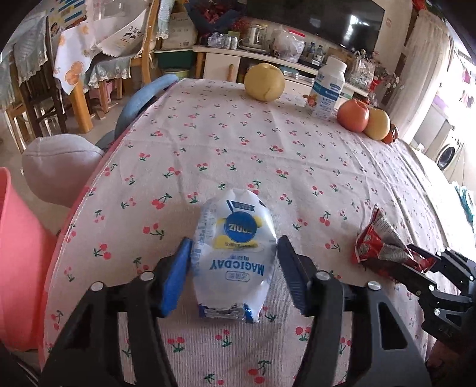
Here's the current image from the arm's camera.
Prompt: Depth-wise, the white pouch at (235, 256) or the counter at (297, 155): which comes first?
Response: the white pouch

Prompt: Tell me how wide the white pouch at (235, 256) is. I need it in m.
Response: 0.053 m

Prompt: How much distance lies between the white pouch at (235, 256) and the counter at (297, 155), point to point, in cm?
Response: 16.6 cm

